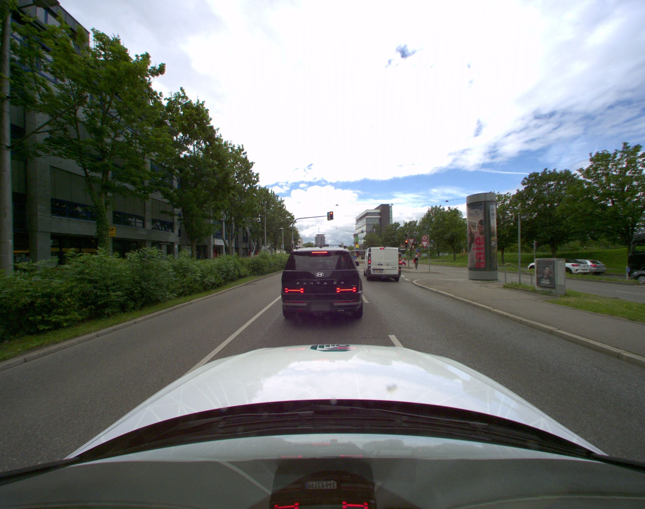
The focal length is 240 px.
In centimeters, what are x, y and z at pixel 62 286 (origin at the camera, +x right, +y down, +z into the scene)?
(-571, 72, 520)

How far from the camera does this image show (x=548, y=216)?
107 ft

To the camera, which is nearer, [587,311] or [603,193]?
[587,311]

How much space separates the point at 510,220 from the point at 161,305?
127 feet

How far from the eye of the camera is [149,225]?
819 inches

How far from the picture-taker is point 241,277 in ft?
51.8

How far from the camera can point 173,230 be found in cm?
2414

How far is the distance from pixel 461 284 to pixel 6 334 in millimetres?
13852

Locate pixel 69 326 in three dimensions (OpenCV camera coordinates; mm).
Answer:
(-5603, 1576, 5251)

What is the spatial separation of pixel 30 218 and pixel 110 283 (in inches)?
497

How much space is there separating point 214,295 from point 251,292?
4.90 ft

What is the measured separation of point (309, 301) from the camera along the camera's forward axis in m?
5.02

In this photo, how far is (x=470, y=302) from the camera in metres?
7.13

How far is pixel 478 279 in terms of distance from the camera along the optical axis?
13503 mm

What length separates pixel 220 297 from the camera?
963 centimetres

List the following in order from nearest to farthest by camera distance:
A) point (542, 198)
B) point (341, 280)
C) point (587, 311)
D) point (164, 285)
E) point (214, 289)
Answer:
1. point (341, 280)
2. point (587, 311)
3. point (164, 285)
4. point (214, 289)
5. point (542, 198)

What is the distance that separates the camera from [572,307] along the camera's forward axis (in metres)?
6.07

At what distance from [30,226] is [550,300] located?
23049 mm

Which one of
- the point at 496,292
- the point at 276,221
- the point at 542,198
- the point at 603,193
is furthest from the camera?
the point at 276,221

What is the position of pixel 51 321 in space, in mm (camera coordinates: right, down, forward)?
(-5749, 1413, 5029)

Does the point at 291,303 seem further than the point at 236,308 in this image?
No

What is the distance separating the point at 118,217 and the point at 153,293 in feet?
49.4

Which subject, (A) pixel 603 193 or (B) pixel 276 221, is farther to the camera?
(B) pixel 276 221
